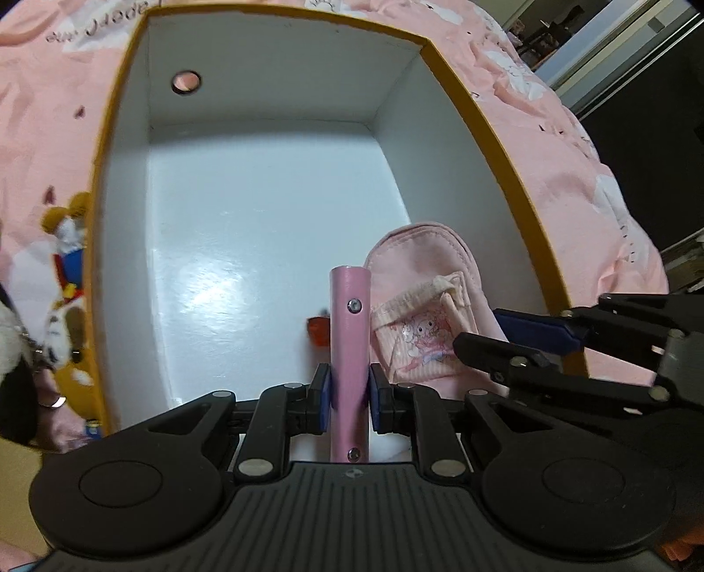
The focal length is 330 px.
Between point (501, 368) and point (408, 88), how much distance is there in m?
0.23

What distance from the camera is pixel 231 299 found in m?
0.20

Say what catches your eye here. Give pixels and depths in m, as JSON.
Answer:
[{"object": "pink wallet", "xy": [422, 268], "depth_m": 0.191}]

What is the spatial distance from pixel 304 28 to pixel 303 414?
0.749 ft

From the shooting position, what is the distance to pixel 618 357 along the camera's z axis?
4.55 inches

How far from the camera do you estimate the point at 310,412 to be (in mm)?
102

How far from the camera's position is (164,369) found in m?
0.17

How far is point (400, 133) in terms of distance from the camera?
26.1cm

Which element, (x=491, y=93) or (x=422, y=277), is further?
(x=491, y=93)

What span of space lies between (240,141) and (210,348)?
0.16 metres

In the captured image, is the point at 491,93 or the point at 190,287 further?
the point at 491,93

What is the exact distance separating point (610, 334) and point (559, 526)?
0.12 m

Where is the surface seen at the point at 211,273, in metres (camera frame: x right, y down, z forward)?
(-0.092, -0.014, 0.197)

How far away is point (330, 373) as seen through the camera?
13.8 cm

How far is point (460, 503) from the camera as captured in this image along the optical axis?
49 millimetres

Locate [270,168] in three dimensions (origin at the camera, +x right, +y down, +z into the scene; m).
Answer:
(-0.064, -0.098, 0.235)

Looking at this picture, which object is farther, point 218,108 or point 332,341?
point 218,108

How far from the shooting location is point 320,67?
8.15 inches
